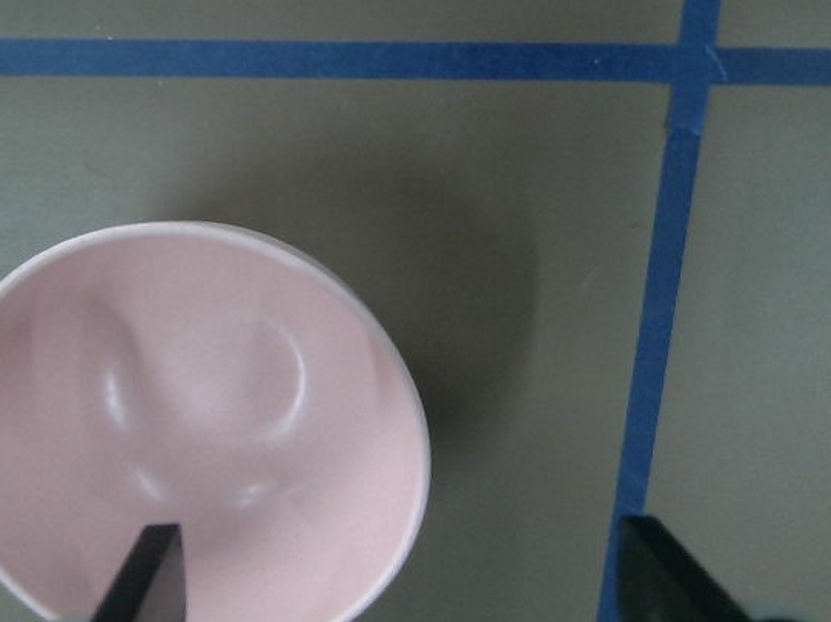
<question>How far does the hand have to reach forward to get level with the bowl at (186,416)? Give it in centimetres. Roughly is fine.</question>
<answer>approx. 6 centimetres</answer>
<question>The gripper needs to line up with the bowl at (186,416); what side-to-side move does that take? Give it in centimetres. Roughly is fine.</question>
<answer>6 centimetres left</answer>
